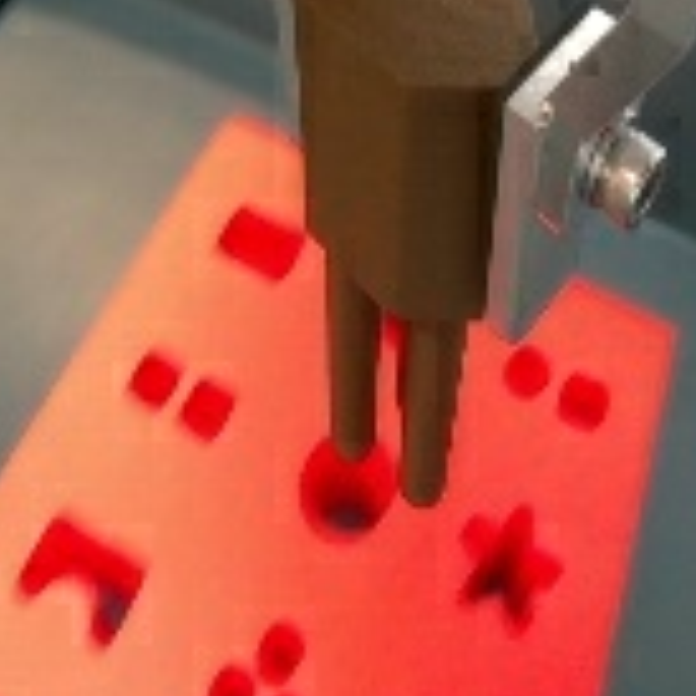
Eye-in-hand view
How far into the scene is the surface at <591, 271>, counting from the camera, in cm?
About 42.5 cm.
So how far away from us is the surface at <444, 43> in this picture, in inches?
About 4.7 in.
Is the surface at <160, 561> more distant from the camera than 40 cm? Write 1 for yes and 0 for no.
0
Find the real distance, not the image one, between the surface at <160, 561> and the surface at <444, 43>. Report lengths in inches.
About 8.4 in.
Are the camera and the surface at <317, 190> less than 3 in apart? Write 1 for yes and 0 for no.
0
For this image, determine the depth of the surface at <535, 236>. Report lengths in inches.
About 4.8 in.
